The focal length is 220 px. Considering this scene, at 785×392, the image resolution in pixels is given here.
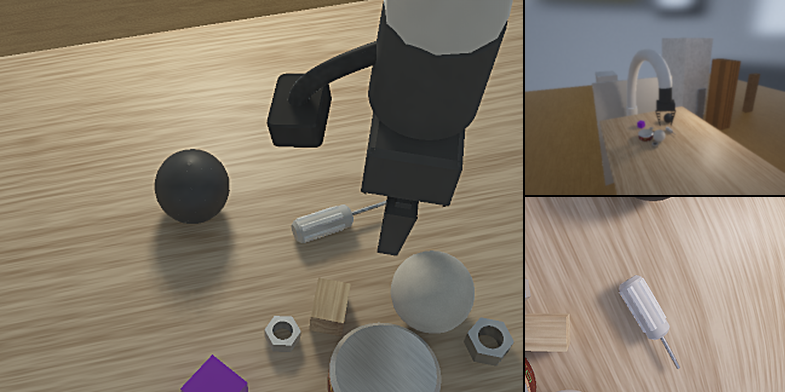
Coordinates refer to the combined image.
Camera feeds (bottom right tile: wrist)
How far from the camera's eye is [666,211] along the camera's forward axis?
0.197 m

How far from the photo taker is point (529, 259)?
167 millimetres

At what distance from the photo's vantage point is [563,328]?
0.503 ft

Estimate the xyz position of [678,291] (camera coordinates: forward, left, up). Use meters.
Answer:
(0.202, -0.021, 0.003)

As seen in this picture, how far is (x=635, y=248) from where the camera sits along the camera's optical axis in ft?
0.625

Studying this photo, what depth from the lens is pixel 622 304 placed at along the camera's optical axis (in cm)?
18.9

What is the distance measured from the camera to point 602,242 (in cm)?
18.3

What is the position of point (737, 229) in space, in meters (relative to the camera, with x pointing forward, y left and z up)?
(0.218, -0.088, 0.069)

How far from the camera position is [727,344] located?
0.219 metres

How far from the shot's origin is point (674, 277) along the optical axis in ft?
0.659
